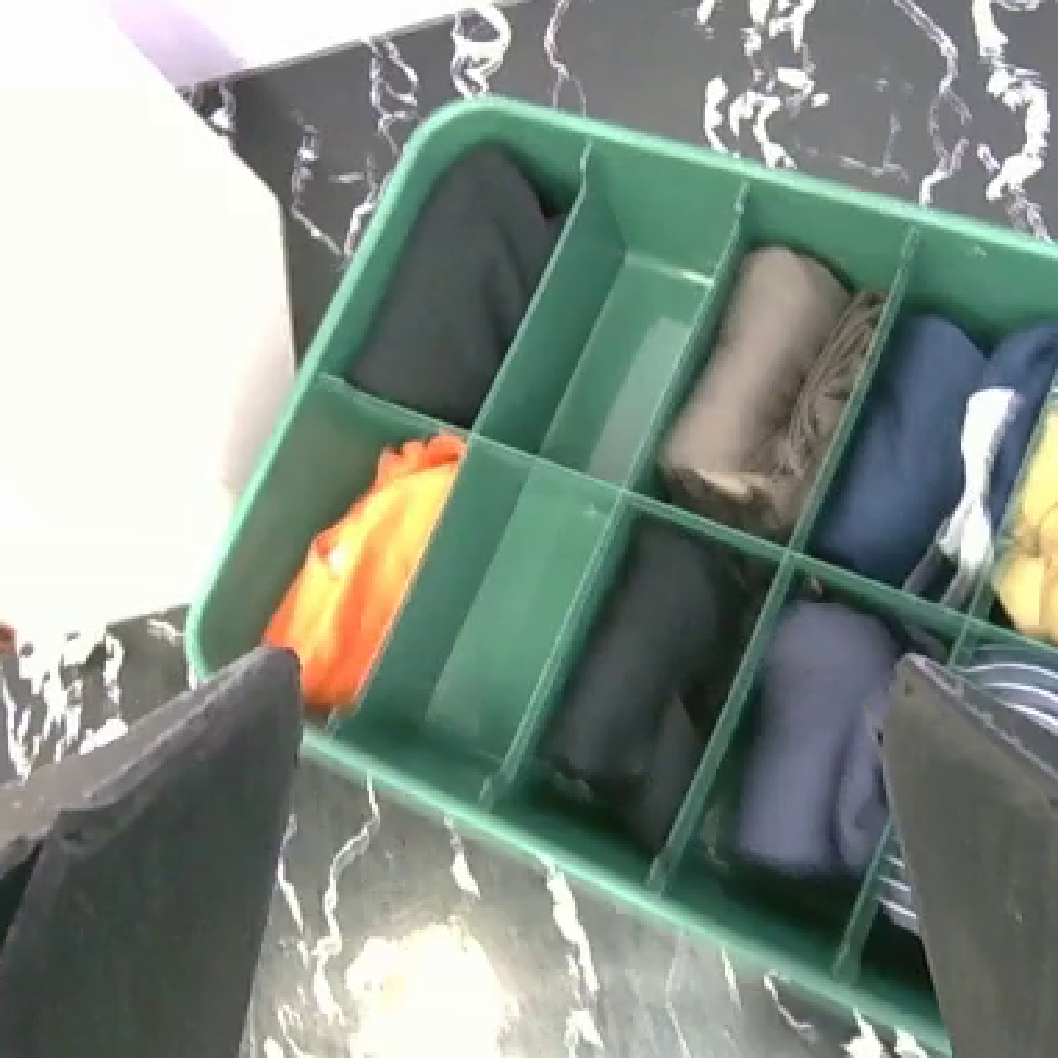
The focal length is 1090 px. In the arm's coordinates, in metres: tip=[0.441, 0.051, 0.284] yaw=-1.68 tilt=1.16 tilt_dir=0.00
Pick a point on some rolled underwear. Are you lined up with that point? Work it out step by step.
Rolled underwear: at (765, 390)
Going straight down, the gripper lands at: (747, 772)
Error right in the image ≈ 0.013 m
Error up in the image ≈ 0.127 m
Image right, in the arm's axes = (cos(yaw), sin(yaw)) = (cos(-1.68), sin(-1.68)) = (-0.109, -0.994)
Image up, in the arm's axes = (-sin(yaw), cos(yaw)) = (0.994, -0.109)
Move = error right × image right + error up × image up = 0.013 × (-0.109, -0.994) + 0.127 × (0.994, -0.109) = (0.125, -0.027) m
New position = tip + move = (0.441, 0.051) + (0.125, -0.027) = (0.566, 0.024) m
Length of the move = √(0.125² + (-0.027)²) = 0.128 m
Lined up (within 0.02 m)? 0.128 ≥ 0.02, so no
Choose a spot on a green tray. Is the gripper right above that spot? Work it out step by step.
Green tray: at (945, 229)
Going straight down, the gripper lands at: (747, 772)
Error right in the image ≈ 0.074 m
Error up in the image ≈ 0.165 m
Image right, in the arm's axes = (cos(yaw), sin(yaw)) = (cos(-1.68), sin(-1.68)) = (-0.109, -0.994)
Image up, in the arm's axes = (-sin(yaw), cos(yaw)) = (0.994, -0.109)
Move = error right × image right + error up × image up = 0.074 × (-0.109, -0.994) + 0.165 × (0.994, -0.109) = (0.156, -0.092) m
New position = tip + move = (0.441, 0.051) + (0.156, -0.092) = (0.597, -0.041) m
Length of the move = √(0.156² + (-0.092)²) = 0.181 m
Lined up (within 0.02 m)? 0.181 ≥ 0.02, so no
